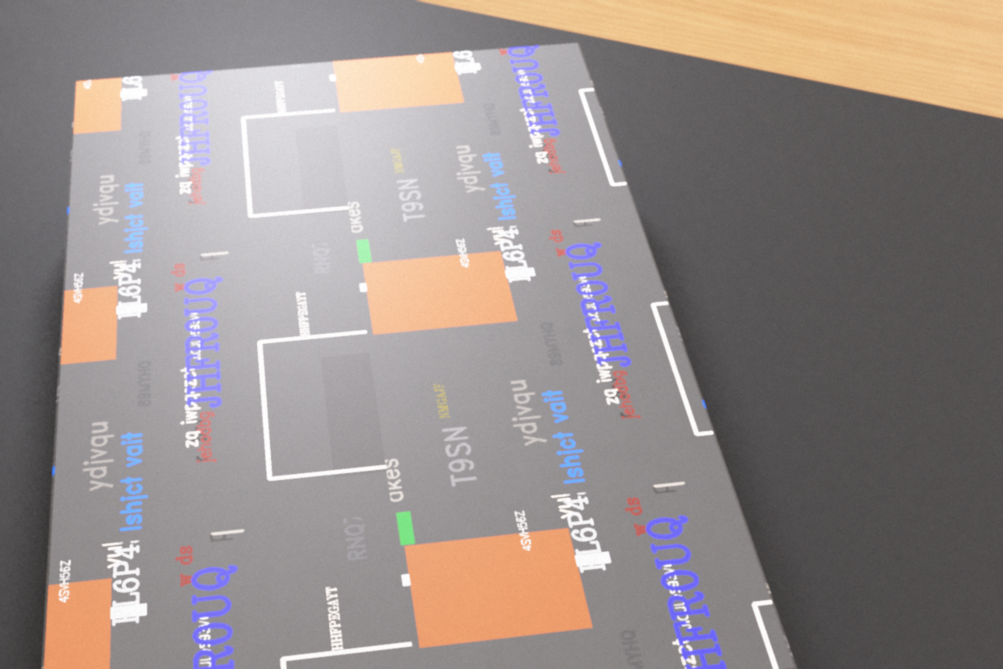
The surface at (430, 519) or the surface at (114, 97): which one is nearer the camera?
the surface at (430, 519)
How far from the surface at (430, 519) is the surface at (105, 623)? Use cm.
8.9 centimetres
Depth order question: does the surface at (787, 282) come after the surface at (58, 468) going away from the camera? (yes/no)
yes
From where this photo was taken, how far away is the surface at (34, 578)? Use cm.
52.7 centimetres
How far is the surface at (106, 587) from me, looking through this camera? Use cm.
45.4 centimetres
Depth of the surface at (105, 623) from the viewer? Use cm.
44.5 centimetres
